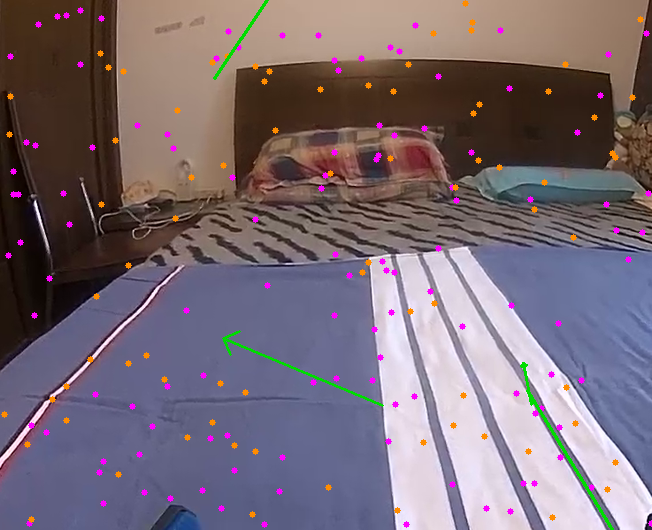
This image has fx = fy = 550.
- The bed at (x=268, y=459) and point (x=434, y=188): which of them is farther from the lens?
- Point (x=434, y=188).
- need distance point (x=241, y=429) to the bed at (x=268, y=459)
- 6cm.
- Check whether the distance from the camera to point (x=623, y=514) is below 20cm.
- No.
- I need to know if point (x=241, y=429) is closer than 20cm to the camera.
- No.
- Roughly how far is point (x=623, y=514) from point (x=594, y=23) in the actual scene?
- 216cm.
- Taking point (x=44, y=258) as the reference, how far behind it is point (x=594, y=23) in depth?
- 37cm.
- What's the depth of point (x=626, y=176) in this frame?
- 167cm.
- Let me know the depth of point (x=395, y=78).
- 200cm.
